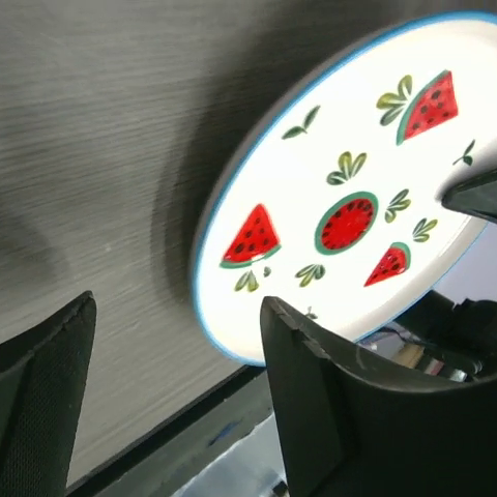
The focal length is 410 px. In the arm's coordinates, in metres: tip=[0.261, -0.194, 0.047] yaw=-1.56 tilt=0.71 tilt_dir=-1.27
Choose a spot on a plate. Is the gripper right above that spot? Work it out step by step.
Plate: at (326, 220)
Going straight down, the gripper lands at: (125, 251)
Error right in the picture: about 0.106 m
Error up in the picture: about -0.015 m, after correcting for the viewing angle (in raw pixels, the point is above the landing spot)
Picture right, in the arm's axes = (cos(yaw), sin(yaw)) = (cos(-1.56), sin(-1.56)) = (0.011, -1.000)
Picture up, in the arm's axes = (-sin(yaw), cos(yaw)) = (1.000, 0.011)
Move = error right * picture right + error up * picture up = 0.106 * (0.011, -1.000) + (-0.015) * (1.000, 0.011) = (-0.014, -0.106) m
Goal = tip + move = (0.261, -0.194) + (-0.014, -0.106) = (0.247, -0.300) m
Distance to move = sqrt((-0.014)^2 + (-0.106)^2) = 0.107 m
Lined up (within 0.02 m)? 0.107 >= 0.02, so no
